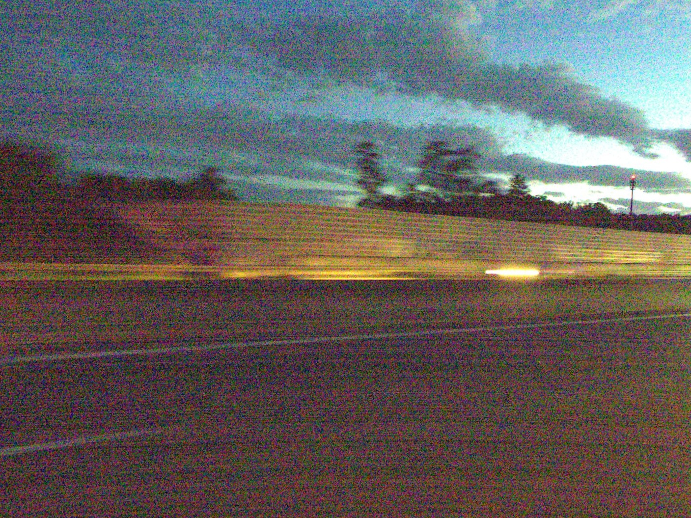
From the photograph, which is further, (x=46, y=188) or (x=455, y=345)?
(x=46, y=188)

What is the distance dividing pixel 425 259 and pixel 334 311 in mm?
24503

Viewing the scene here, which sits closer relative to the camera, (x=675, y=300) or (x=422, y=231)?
(x=675, y=300)

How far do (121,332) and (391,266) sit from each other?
78.5 feet

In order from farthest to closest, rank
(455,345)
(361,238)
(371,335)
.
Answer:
(361,238), (371,335), (455,345)

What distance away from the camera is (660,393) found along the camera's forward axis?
5276 mm

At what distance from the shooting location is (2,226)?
2835 cm

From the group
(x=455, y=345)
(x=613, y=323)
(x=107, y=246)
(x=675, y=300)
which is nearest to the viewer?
(x=455, y=345)

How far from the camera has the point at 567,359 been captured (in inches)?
281

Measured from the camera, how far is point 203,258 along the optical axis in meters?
28.9

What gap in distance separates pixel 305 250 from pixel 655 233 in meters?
37.4

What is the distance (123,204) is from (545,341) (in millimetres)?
28307

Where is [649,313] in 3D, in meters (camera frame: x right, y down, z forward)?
(9.18, 1.59, 13.77)

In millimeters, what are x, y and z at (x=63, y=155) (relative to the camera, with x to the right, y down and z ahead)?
(-20232, -7192, 37186)

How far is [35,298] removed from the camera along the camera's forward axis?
8123mm

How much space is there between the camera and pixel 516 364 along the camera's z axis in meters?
6.76

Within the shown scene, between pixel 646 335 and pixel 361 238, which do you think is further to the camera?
pixel 361 238

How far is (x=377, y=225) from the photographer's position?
32.4 m

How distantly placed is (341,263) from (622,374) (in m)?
25.4

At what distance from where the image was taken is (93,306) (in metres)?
8.47

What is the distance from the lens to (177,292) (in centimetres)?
899

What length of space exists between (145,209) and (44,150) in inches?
482

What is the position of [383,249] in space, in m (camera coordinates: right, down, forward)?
(2.60, -0.64, 32.63)
